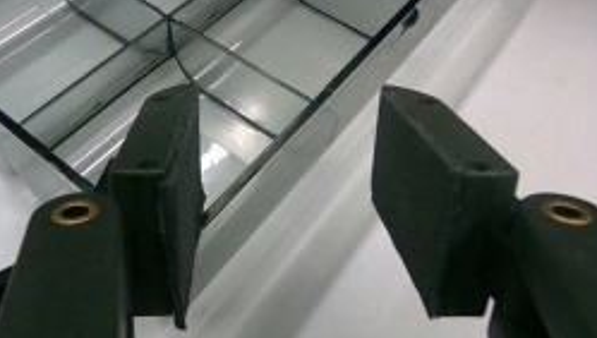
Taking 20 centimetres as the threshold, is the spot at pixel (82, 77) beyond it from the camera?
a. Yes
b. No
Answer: b. No
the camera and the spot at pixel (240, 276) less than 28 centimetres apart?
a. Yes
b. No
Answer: a. Yes
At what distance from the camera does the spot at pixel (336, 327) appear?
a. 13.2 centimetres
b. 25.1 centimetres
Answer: a. 13.2 centimetres
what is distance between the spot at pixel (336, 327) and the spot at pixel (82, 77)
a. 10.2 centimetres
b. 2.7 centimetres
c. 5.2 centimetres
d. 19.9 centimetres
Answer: a. 10.2 centimetres
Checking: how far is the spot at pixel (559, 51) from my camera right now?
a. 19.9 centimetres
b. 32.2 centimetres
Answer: a. 19.9 centimetres
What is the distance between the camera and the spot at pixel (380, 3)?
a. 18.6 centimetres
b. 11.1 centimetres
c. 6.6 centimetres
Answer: a. 18.6 centimetres
